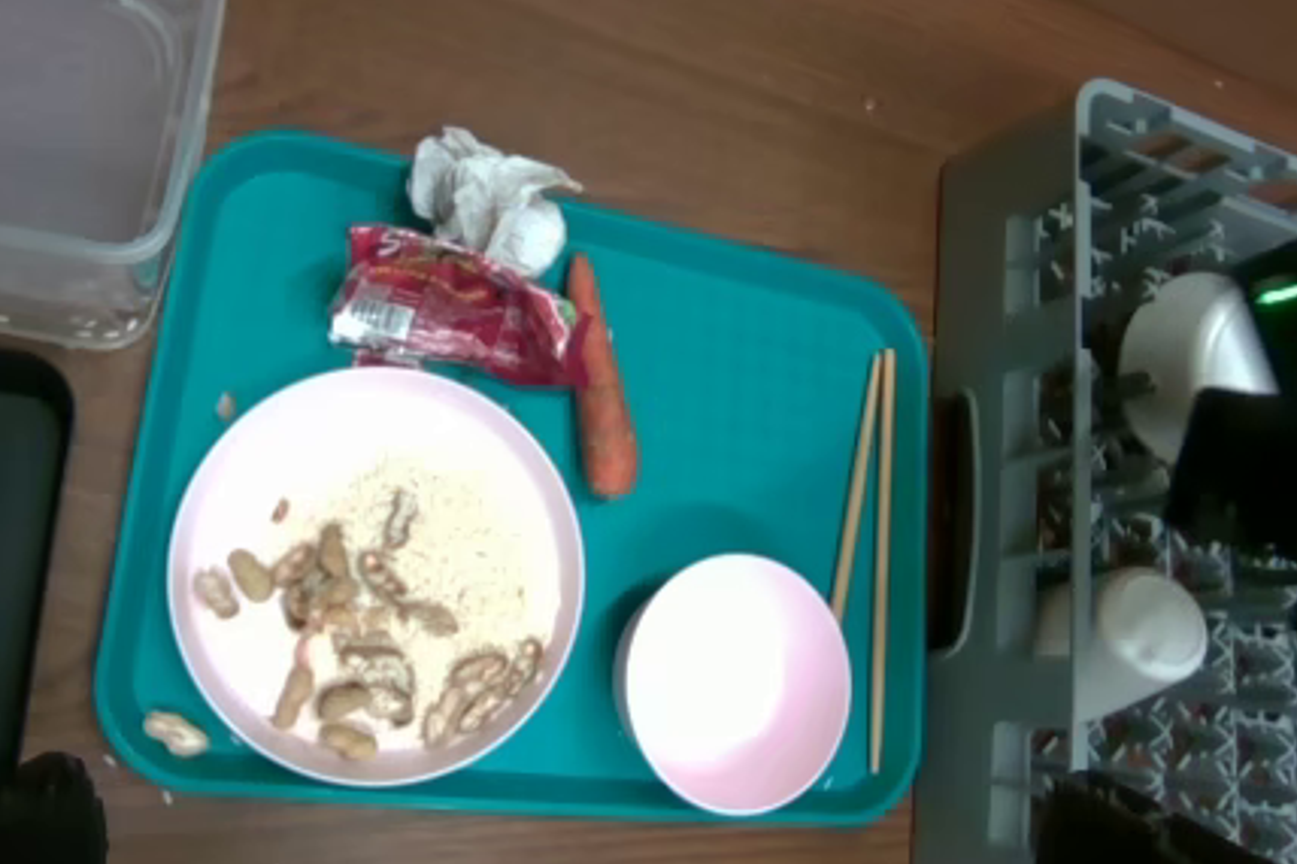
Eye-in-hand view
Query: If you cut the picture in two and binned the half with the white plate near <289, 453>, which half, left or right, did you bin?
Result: Left
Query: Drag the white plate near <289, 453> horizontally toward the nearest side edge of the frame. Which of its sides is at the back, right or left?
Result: Right
